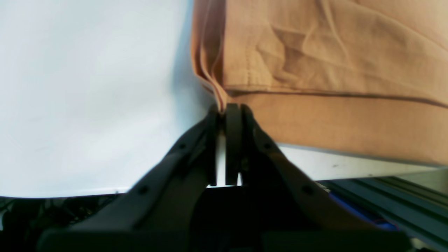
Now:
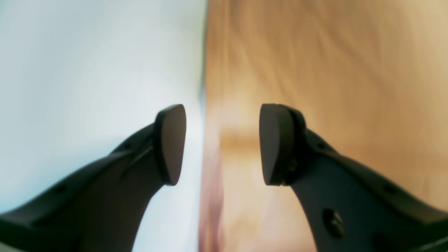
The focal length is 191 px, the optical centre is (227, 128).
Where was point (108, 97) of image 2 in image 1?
out of view
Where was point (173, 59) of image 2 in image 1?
out of view
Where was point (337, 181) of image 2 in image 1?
on the gripper
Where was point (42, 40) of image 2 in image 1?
out of view
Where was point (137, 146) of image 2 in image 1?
on the gripper
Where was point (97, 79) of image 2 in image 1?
out of view
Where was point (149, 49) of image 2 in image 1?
out of view
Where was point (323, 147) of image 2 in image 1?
on the gripper
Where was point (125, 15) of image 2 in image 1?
out of view
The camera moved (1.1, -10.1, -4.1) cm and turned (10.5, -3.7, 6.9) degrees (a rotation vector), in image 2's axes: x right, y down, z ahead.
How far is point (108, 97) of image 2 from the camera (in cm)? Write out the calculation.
Same point in image 1: out of view, so can't triangulate
Estimated depth ≈ 16.4 cm
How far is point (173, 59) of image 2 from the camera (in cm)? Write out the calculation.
Same point in image 1: out of view, so can't triangulate
Estimated depth ≈ 17.1 cm
